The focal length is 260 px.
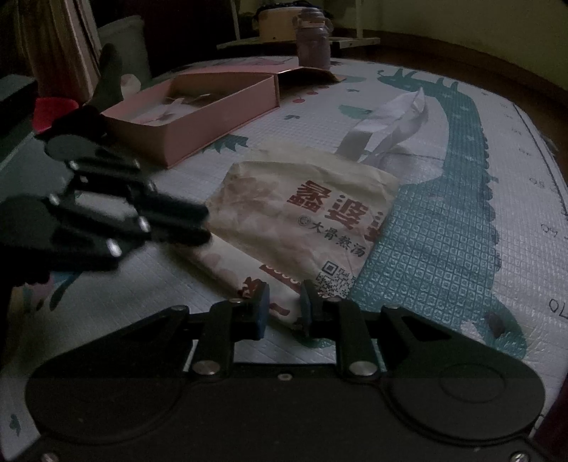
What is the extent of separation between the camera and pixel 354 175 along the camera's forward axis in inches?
8.87

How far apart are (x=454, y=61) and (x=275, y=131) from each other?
1.31 meters

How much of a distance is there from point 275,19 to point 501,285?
1.24m

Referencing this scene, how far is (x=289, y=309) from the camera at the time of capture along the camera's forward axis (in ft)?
0.54

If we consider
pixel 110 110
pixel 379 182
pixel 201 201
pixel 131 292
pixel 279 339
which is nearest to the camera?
pixel 279 339

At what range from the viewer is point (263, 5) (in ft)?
2.80

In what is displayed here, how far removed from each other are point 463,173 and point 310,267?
0.751 ft

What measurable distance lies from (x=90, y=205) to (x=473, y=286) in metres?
0.44

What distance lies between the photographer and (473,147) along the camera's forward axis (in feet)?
0.98

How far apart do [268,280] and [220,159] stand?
0.664ft

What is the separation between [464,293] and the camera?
0.520ft

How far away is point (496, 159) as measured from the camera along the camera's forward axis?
0.905ft

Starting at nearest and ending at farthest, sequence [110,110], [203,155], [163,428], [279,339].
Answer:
[163,428], [279,339], [203,155], [110,110]

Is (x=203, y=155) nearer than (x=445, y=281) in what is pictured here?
No

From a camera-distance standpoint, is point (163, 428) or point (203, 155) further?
point (203, 155)

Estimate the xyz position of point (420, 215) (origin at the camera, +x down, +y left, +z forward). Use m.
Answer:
(-0.013, -0.123, 0.218)

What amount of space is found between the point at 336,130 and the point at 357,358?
34.1 centimetres

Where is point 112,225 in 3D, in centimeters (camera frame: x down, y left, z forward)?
(-0.3, 9.9, 12.9)

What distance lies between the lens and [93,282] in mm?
201

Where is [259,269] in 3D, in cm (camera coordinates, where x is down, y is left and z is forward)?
(2.8, 1.8, 18.5)

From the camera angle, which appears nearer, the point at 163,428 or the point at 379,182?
the point at 163,428

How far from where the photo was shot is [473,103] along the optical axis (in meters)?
0.45

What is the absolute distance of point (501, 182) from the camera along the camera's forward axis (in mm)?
240
